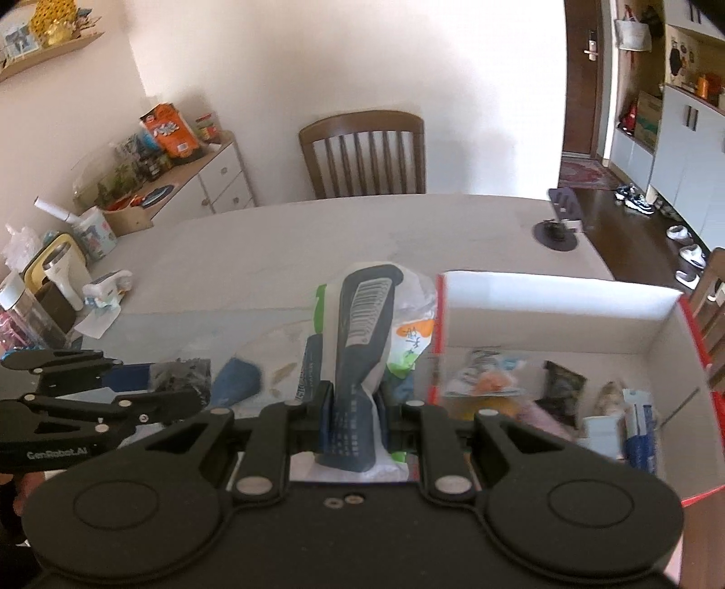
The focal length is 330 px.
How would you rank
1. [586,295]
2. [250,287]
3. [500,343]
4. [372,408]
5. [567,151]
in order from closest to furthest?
[372,408] < [586,295] < [500,343] < [250,287] < [567,151]

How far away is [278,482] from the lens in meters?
0.06

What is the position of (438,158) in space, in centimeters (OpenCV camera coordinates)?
(31.8, -57.4, 116.3)

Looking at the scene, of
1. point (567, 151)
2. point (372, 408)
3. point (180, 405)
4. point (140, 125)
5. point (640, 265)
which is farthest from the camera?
point (567, 151)

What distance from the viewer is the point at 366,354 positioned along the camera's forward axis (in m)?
0.12

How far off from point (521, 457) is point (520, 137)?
4.332 ft

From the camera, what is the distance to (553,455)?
5.9 centimetres

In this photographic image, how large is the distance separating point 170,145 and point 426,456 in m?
1.32

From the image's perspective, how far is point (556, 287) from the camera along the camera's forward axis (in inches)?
10.99

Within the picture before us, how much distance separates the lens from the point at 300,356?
40.3cm

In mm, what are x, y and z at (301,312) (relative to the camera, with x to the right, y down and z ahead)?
(-71, 3, 455)

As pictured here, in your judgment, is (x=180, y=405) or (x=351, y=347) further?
(x=180, y=405)

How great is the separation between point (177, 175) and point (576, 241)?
3.747 ft

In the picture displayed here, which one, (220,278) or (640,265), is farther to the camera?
(640,265)

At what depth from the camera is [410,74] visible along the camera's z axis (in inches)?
37.20

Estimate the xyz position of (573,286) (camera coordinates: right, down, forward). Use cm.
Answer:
(20.8, -2.3, 27.3)

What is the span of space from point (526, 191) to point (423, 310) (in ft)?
4.40

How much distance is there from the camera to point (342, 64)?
941 millimetres

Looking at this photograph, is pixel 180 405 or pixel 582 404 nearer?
pixel 180 405

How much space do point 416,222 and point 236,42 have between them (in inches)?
40.02

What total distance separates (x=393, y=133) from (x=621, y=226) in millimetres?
1647

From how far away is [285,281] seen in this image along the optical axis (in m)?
0.51

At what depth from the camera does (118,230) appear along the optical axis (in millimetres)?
782
